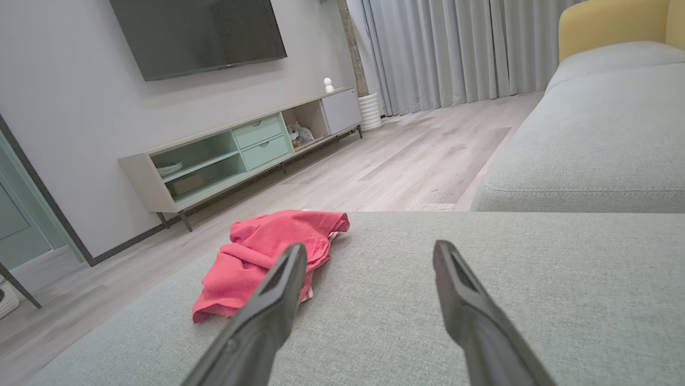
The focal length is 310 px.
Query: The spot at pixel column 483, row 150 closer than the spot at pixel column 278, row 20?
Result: yes
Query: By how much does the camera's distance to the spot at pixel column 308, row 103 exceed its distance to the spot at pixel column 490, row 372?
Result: 2.76 m
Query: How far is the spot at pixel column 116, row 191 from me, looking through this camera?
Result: 1.96 m
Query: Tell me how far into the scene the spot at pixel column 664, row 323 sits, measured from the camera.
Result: 0.17 m
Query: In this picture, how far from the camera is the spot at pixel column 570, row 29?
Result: 2.16 m
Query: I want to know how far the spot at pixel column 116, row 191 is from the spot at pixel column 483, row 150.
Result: 2.19 m
